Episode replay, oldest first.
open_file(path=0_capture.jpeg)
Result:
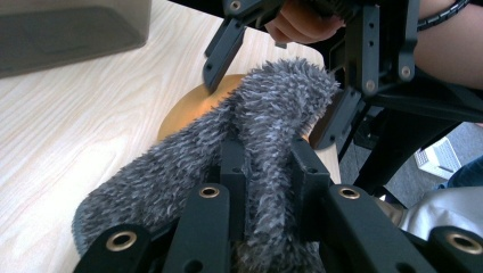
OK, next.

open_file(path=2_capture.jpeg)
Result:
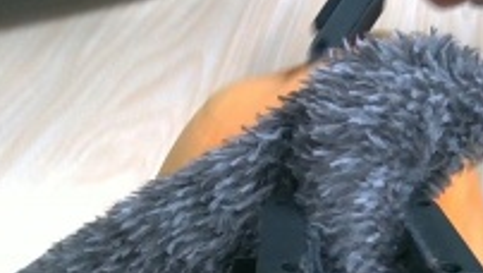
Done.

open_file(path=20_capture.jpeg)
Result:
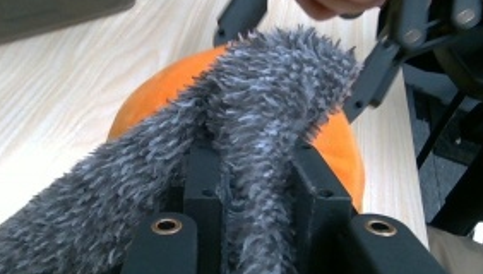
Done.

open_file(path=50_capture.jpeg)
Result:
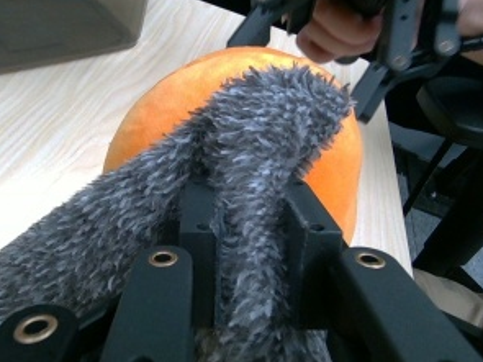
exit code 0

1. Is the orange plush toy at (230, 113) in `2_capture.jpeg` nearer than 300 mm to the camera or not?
Yes
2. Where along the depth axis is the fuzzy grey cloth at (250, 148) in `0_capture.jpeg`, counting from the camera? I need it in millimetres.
91
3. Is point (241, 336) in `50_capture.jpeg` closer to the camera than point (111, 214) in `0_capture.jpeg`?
Yes
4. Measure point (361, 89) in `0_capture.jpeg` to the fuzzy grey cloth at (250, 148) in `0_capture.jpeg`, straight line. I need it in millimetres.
84
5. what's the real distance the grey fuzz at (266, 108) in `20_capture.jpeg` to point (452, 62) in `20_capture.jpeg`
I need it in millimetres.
320
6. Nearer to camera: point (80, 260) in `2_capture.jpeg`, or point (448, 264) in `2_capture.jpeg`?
point (448, 264) in `2_capture.jpeg`
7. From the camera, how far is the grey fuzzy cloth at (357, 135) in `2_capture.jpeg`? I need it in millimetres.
94
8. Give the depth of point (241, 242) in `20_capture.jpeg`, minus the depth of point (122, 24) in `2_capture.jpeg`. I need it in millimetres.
-257
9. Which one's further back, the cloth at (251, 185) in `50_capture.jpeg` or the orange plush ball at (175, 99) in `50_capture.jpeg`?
orange plush ball
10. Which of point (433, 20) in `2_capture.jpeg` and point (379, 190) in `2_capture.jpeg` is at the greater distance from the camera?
point (433, 20) in `2_capture.jpeg`
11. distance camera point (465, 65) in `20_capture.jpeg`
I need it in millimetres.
341
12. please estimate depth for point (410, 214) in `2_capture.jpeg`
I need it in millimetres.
90
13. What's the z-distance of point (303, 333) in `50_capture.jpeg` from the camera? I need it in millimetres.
81
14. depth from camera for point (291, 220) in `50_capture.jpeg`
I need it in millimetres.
85
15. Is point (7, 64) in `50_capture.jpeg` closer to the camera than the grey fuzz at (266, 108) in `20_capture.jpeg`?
No
